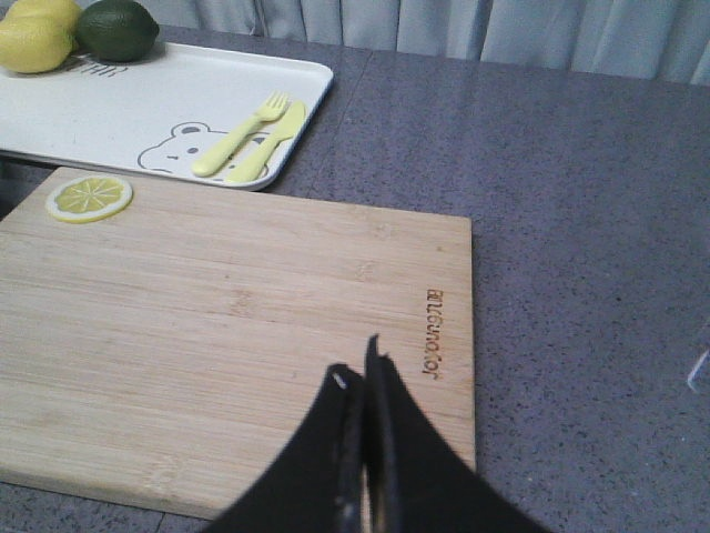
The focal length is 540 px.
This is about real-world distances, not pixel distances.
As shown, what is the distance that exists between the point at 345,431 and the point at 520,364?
269 millimetres

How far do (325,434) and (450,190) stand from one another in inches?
16.07

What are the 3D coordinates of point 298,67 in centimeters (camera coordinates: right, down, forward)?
(-6.1, -21.7, 64.0)

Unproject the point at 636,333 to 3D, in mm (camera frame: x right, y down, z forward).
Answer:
(184, 52, 355)

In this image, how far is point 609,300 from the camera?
0.38 metres

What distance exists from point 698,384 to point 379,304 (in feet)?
0.64

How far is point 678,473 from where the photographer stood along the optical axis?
0.28 m

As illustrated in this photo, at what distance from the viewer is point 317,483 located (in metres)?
0.07

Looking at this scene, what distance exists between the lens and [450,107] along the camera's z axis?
60.1 cm

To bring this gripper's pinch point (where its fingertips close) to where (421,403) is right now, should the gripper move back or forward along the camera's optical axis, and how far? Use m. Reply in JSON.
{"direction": "forward", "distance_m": 0.171}

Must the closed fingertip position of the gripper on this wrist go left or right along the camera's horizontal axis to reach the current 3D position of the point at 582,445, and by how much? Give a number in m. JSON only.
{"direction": "right", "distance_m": 0.120}

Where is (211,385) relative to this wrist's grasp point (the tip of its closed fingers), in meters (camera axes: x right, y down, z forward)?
(-0.077, 0.038, 0.175)

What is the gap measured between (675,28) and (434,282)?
0.52 metres

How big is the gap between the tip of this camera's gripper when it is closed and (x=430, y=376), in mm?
192

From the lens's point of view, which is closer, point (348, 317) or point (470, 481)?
point (470, 481)

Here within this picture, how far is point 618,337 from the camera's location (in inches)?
13.87

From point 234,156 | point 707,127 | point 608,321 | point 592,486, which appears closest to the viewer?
point 592,486

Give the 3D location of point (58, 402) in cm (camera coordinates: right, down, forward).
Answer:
(-14.9, 7.6, 28.1)

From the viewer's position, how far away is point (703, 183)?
502 millimetres

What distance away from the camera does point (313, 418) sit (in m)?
0.09

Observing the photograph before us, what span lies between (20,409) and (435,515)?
0.28 metres

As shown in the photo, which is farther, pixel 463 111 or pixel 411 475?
pixel 463 111

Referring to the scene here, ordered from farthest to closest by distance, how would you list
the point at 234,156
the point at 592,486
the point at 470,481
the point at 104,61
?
the point at 104,61
the point at 234,156
the point at 592,486
the point at 470,481

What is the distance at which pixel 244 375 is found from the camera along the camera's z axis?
0.973 ft

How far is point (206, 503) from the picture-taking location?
0.807 ft

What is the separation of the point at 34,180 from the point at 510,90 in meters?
0.50

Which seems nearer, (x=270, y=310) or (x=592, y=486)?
(x=592, y=486)
